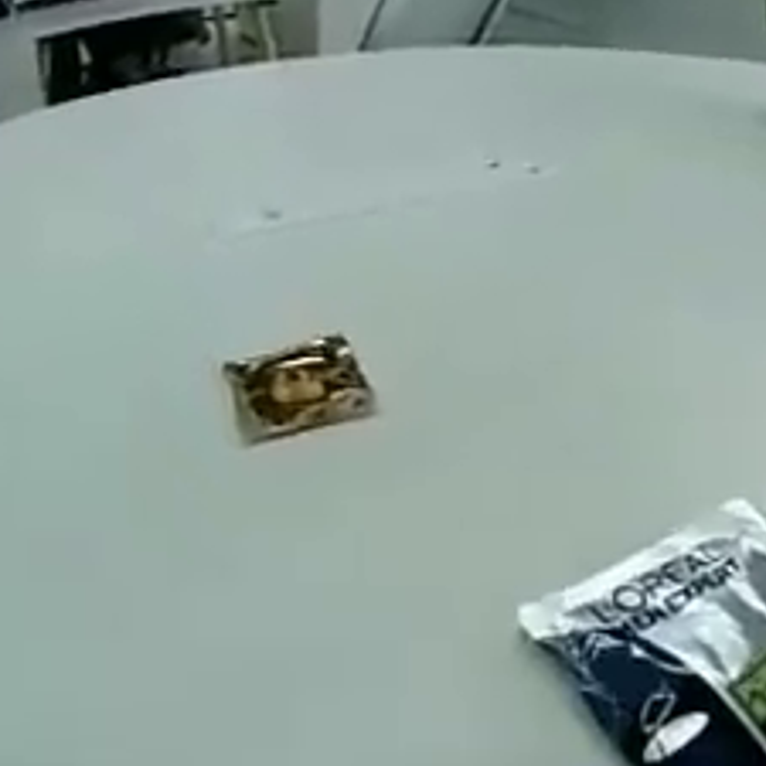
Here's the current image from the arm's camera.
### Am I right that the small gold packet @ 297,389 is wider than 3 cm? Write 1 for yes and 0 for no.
1

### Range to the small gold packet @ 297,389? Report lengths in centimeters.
The distance from the camera to the small gold packet @ 297,389 is 33.2 cm.

